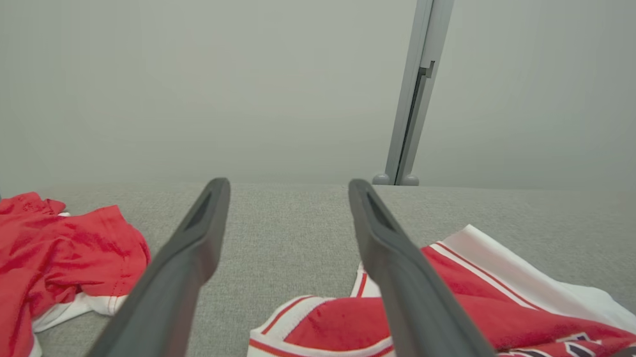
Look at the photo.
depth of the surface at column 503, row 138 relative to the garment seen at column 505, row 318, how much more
0.526 meters
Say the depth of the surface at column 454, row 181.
0.777 meters
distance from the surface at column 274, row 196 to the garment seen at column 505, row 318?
0.267 meters
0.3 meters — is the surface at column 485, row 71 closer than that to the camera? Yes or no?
No
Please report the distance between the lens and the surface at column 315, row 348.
0.187 meters
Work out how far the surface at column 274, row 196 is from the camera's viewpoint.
0.396 meters
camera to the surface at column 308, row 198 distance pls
0.401 meters
